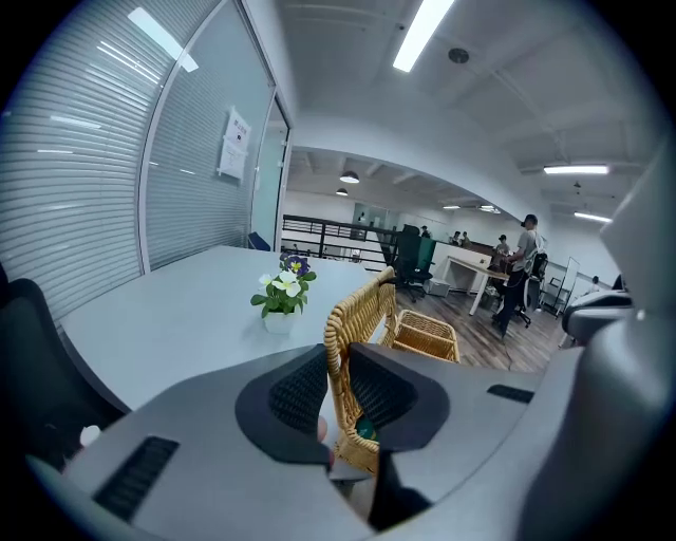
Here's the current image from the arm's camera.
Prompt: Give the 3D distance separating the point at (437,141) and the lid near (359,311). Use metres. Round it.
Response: 3.6 m

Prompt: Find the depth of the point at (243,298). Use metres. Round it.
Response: 0.5 m

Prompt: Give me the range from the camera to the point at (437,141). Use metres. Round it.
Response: 2.2 m

